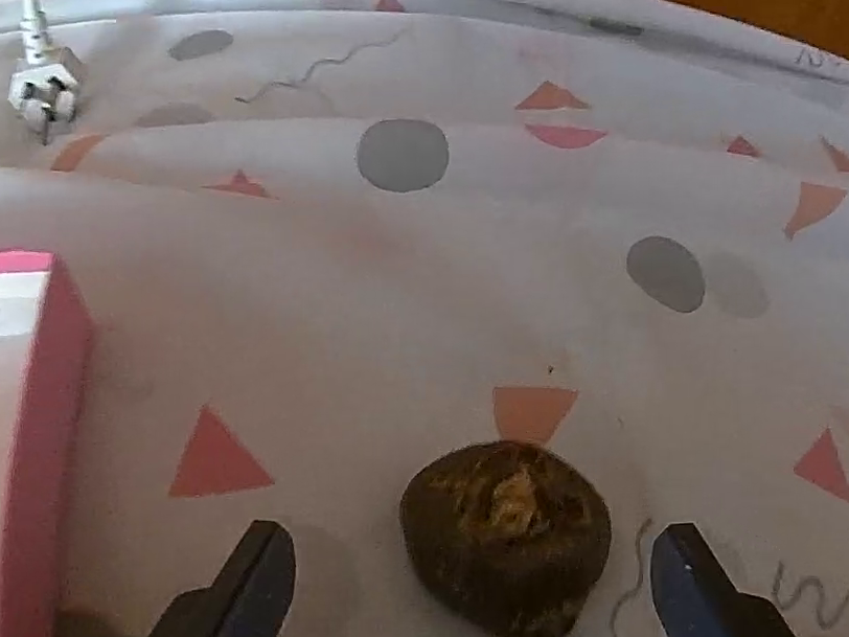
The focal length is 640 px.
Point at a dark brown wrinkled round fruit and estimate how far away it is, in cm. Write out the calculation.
Position in the image: (506, 543)
Endpoints: (413, 478), (593, 589)
Apparent span = √((593 − 413)² + (589 − 478)²) = 211 px
Physical span ≈ 4.7 cm
Distance = focal length × physical span / apparent span = 640 × 4.7 / 211 = 14.3 cm
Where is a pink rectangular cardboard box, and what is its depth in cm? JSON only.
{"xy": [42, 467], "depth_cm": 12.1}
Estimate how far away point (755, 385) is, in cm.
19.7
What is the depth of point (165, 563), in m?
0.132
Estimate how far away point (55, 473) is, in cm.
12.8
